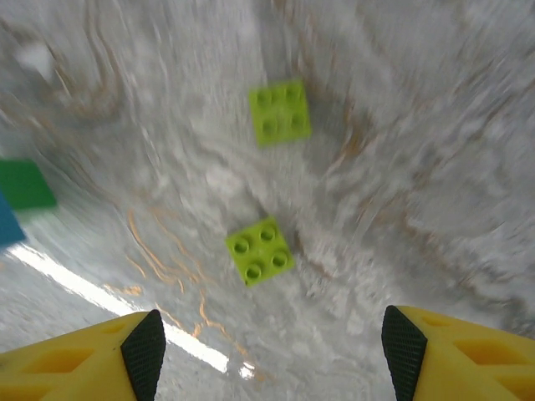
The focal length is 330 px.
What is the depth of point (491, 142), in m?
0.21
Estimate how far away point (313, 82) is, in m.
0.20
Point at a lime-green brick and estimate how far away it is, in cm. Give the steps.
Location: (259, 250)
Opposite edges: (235, 263), (285, 240)
Span in pixels = sqrt((285 - 235)**2 + (263 - 240)**2) = 55 px
Physical span ~ 3.1 cm
Distance = focal length * physical span / span in pixels = 330 * 3.1 / 55 = 18.6 cm
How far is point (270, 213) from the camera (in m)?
0.20
